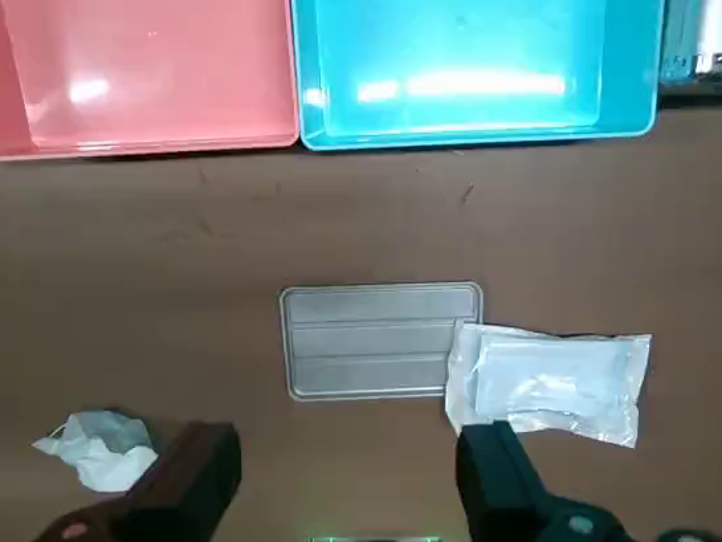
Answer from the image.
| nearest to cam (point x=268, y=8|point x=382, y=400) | point x=268, y=8 |
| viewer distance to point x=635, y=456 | 26 inches |
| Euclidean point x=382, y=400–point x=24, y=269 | 18 inches |
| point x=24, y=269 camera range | 24 inches |
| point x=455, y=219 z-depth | 23 inches |
